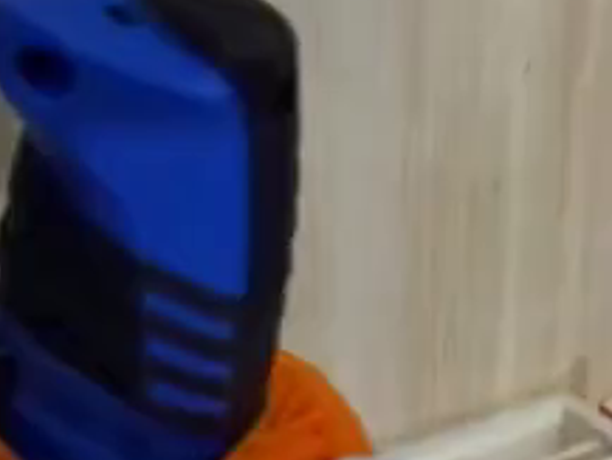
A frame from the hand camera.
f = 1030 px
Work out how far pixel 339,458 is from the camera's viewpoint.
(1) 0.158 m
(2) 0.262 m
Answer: 1
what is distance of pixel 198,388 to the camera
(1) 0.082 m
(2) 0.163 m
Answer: 2
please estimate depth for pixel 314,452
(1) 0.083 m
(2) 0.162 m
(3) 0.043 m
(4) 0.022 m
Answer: 2
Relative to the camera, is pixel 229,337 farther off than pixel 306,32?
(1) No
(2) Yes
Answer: 1
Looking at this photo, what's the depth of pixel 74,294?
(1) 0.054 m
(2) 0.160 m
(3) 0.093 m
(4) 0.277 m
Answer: 2
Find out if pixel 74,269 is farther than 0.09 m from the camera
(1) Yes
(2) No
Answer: 1
